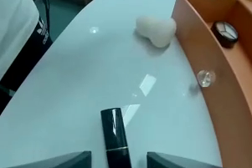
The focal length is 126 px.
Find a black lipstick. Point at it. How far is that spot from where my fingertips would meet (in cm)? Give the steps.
Where the fingertips would meet: at (111, 150), depth ~ 10.7 cm
Black lipstick: at (116, 157), depth ~ 10.9 cm
Forward = object depth - fingertip depth = 10.9 - 10.7 = 0.2 cm
Right of the fingertips ~ 0.4 cm
Down from the fingertips ~ 0.9 cm
Total distance = sqrt(forward**2 + right**2 + down**2) = sqrt(0.2**2 + 0.4**2 + 0.9**2) = 1.0 cm
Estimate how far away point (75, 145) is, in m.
0.125
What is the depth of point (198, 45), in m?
0.137
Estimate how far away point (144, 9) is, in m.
0.212
